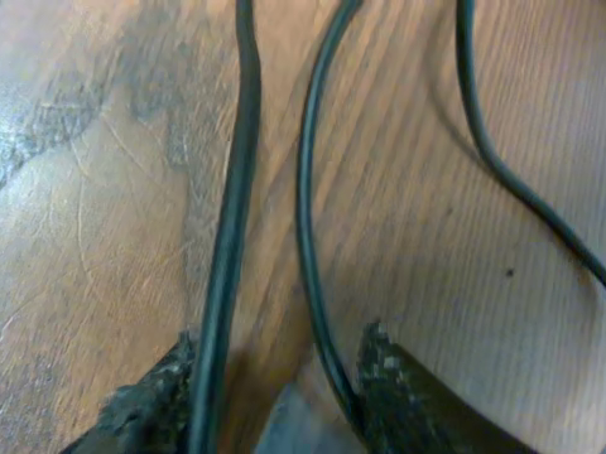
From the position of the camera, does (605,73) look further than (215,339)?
Yes

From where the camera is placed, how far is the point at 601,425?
0.503 feet

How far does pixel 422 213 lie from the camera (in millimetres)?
133

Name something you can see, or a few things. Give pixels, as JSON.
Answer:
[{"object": "cable", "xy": [235, 189]}]

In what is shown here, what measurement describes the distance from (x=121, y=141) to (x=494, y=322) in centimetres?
12.6

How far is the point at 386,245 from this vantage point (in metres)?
0.126

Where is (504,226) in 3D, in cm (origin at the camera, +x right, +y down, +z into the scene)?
(6.9, 0.0, 14.7)

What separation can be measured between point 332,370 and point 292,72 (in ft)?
0.278

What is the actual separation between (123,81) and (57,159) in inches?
1.01

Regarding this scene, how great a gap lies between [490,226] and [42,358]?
137 millimetres

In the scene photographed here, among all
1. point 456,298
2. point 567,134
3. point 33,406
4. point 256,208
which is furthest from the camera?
point 567,134

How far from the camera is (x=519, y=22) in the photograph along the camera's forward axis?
16.5 centimetres

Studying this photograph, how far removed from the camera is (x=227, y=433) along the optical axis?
9.9cm

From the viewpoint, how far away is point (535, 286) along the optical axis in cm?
14.9

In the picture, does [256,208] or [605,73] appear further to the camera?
[605,73]

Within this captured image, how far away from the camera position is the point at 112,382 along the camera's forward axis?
0.090 m

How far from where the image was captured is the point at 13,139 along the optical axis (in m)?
0.087

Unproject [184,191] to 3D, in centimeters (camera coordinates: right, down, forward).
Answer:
(-3.0, -0.9, 10.2)
